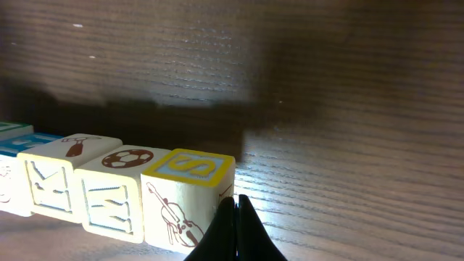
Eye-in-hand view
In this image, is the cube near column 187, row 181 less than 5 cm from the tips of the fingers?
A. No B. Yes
B.
